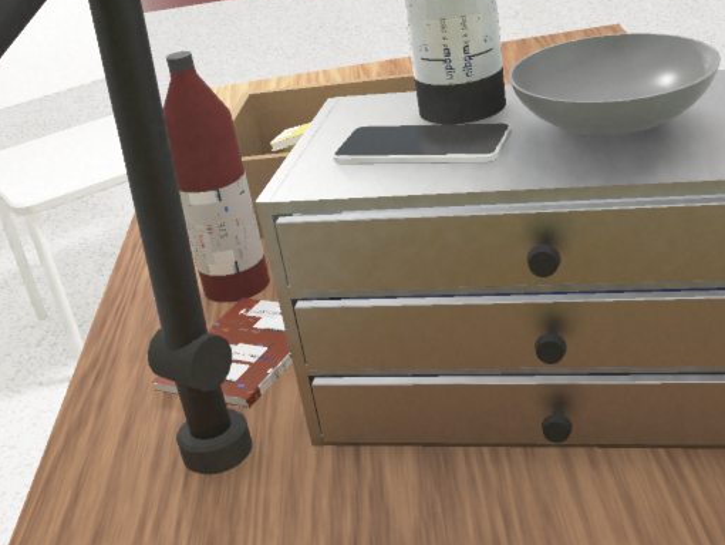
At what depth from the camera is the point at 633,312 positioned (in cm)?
87.3

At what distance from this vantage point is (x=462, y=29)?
0.964 metres

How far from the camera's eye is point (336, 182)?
0.927 m

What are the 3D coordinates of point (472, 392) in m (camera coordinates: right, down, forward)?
(0.102, 0.111, 0.951)

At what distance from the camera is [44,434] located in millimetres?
2306

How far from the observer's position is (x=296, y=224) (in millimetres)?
904

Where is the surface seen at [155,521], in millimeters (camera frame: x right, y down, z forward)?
(-196, 235, 978)

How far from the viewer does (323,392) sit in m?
0.990

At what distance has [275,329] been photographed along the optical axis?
123.3cm

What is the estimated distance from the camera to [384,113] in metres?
1.068

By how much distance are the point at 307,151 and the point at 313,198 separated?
0.375 ft

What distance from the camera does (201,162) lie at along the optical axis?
49.11 inches

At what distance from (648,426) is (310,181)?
379 millimetres

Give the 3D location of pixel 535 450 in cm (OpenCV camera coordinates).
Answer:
(16.5, 17.0, 97.8)
